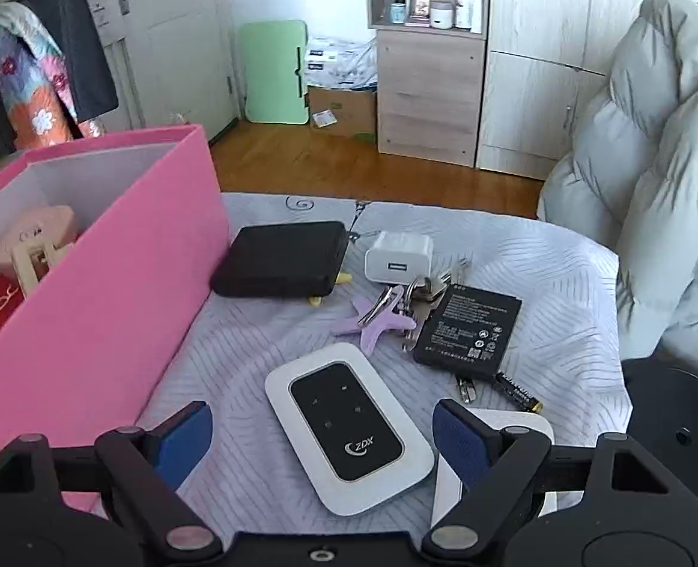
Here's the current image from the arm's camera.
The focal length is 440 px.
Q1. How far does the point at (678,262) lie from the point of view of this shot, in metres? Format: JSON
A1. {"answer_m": 0.500}

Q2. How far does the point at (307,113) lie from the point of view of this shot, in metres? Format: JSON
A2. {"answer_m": 2.242}

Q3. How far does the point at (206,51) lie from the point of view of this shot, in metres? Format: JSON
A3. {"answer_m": 1.926}

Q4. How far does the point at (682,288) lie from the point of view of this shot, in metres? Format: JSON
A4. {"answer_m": 0.517}

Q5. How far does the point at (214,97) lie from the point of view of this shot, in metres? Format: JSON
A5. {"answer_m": 2.113}

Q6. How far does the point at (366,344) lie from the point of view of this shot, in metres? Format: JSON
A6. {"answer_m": 0.249}

